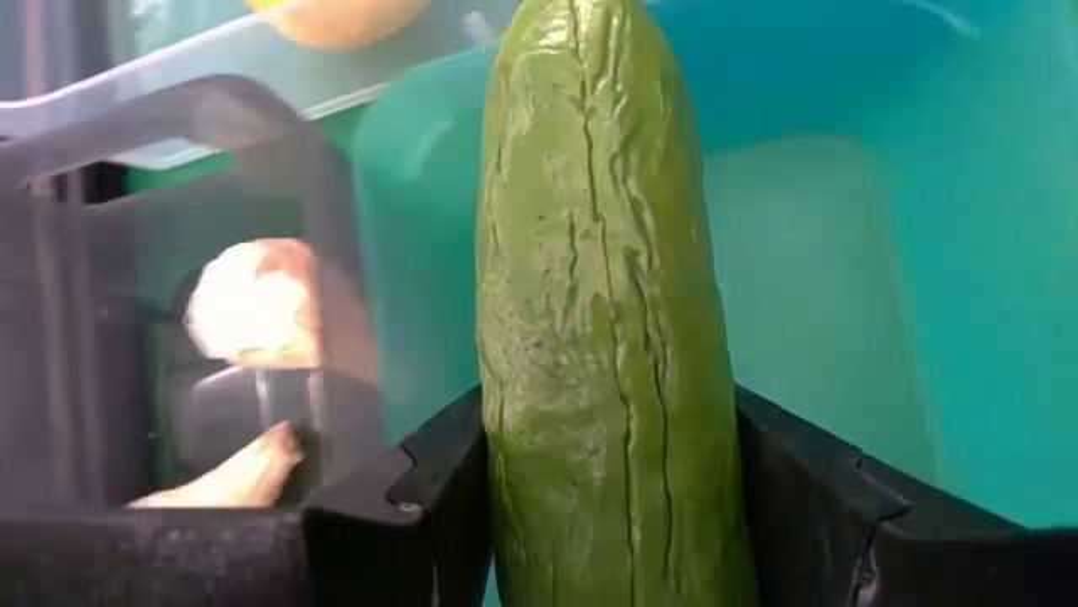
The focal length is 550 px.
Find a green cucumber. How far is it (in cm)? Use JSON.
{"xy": [610, 321], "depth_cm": 7.6}
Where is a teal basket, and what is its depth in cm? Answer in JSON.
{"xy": [843, 221], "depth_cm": 16.3}
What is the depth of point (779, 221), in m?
0.17
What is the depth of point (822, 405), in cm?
15.9
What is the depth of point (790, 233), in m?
0.17
